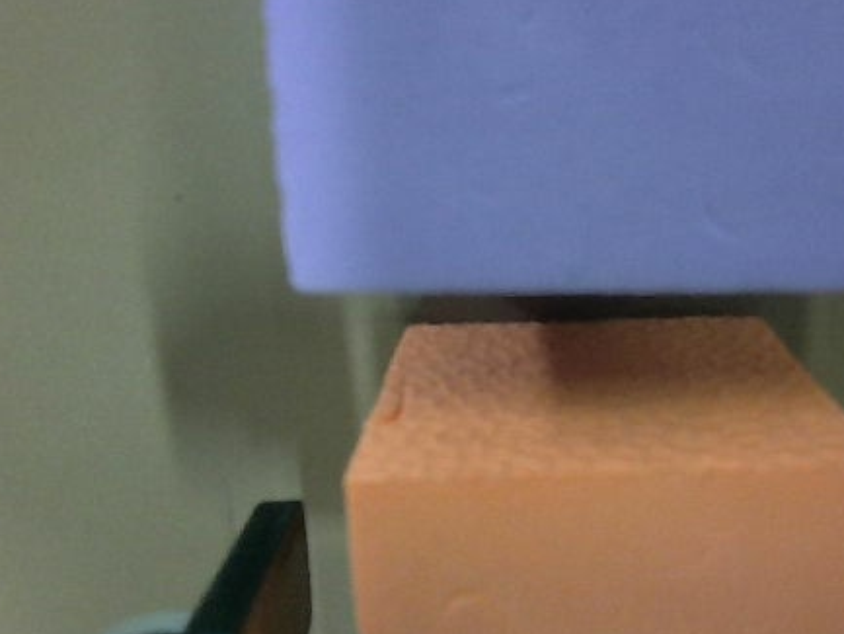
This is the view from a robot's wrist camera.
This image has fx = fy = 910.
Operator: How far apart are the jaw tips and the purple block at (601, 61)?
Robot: It's 9.8 centimeters.
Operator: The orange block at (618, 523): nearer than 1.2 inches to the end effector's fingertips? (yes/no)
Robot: no
